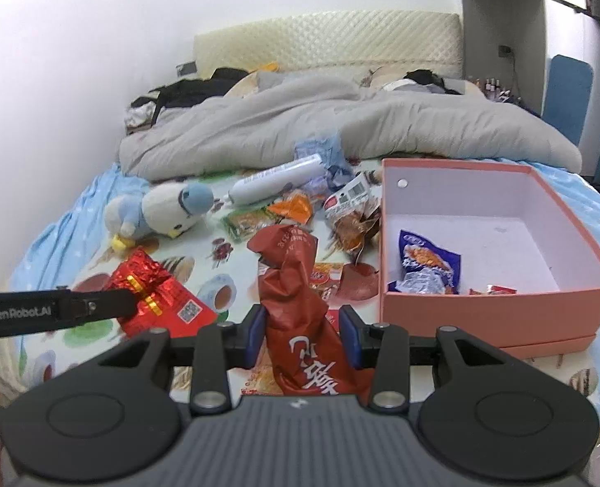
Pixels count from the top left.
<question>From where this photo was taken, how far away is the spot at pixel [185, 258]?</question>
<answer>Maybe 55.7 centimeters.</answer>
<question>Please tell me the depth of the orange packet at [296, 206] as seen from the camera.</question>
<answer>58.2 centimeters.</answer>
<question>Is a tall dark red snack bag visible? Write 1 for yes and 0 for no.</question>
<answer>1</answer>
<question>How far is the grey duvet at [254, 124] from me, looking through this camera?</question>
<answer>Its depth is about 84.4 centimeters.</answer>
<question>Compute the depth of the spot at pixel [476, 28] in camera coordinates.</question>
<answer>140.1 centimeters.</answer>
